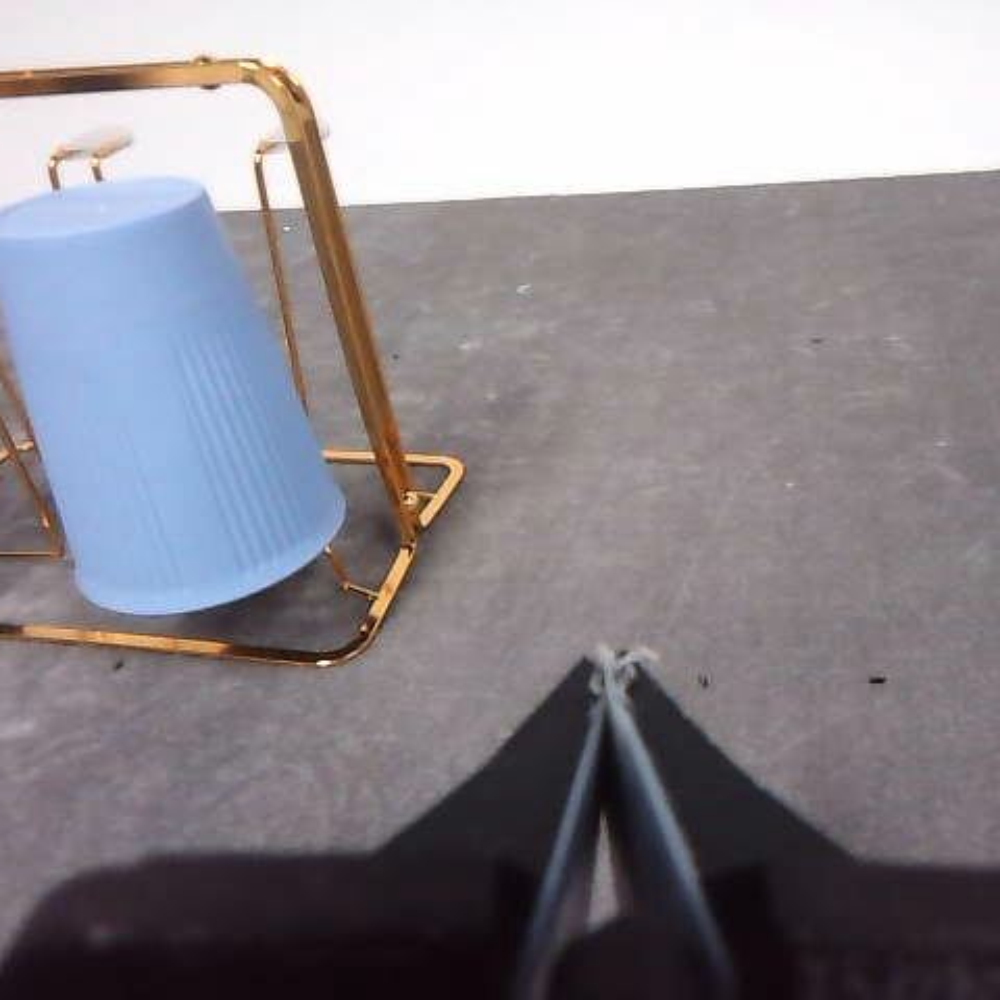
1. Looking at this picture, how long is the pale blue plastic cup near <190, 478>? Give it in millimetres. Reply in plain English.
Maybe 119mm.
